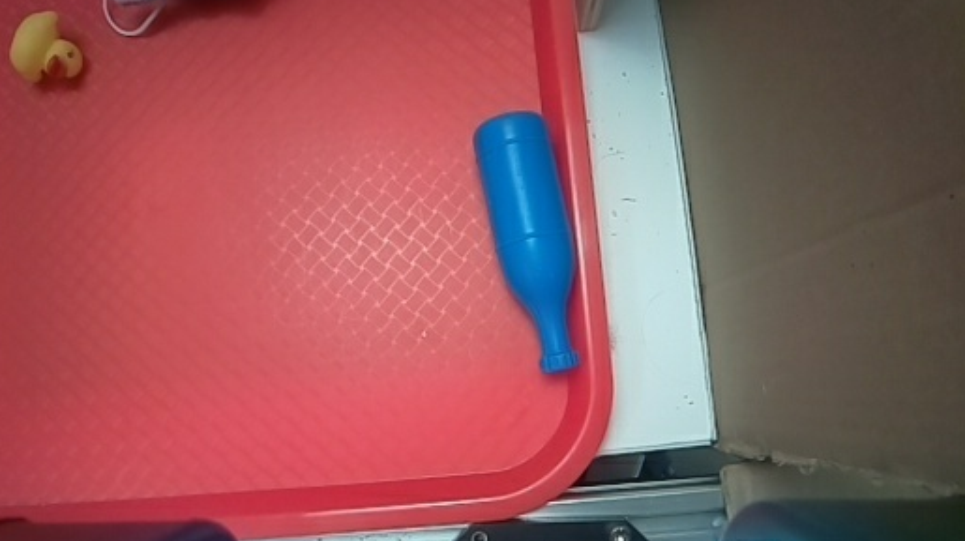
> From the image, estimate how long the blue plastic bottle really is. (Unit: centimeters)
11.3cm
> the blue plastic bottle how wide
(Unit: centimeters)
3.3cm
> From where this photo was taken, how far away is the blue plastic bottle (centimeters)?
26.3cm
